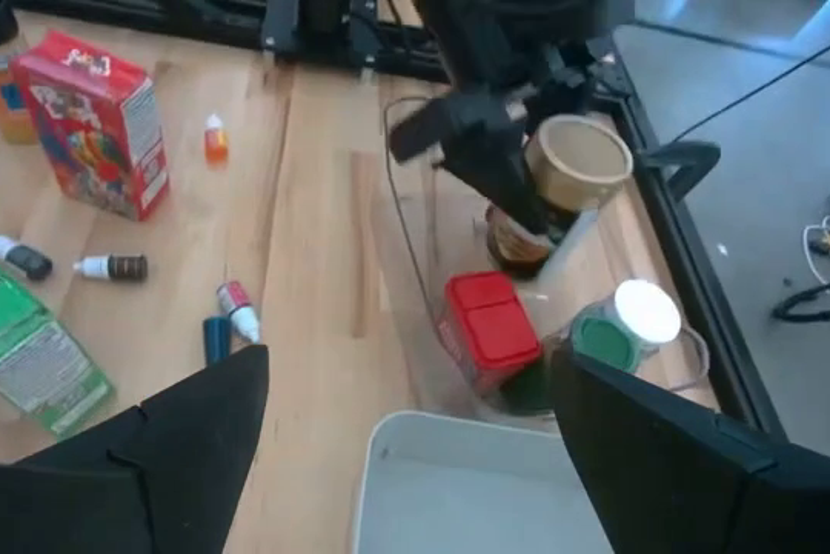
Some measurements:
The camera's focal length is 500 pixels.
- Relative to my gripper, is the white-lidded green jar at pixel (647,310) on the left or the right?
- Right.
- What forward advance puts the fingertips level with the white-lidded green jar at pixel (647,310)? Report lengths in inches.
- 7.5 in.
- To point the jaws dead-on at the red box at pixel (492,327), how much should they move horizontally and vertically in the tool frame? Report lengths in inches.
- Right by 2.5 in; down by 3.3 in.
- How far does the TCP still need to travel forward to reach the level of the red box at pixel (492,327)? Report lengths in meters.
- 0.188 m.
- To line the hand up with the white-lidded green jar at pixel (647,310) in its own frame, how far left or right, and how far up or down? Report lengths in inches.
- Right by 6.4 in; down by 2.8 in.
